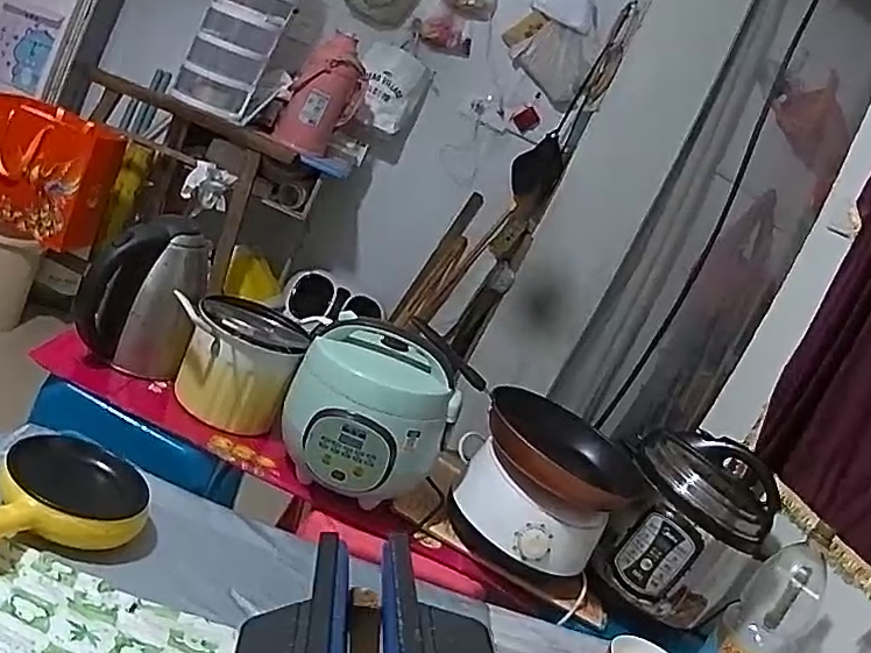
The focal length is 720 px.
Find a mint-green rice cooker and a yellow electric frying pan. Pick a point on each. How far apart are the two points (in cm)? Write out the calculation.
Mint-green rice cooker: pixel (368, 409), depth: about 86.9 cm
Yellow electric frying pan: pixel (70, 494), depth: about 62.6 cm
Gap across the image: about 28.9 cm
Depth gap = 86.9 - 62.6 = 24.3 cm
Straight-line distance = sqrt(gap across the image^2 + depth gap^2) = sqrt(28.9^2 + 24.3^2) = 37.8 cm
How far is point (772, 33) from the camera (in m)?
1.890
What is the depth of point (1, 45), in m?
1.929
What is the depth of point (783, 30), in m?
1.820
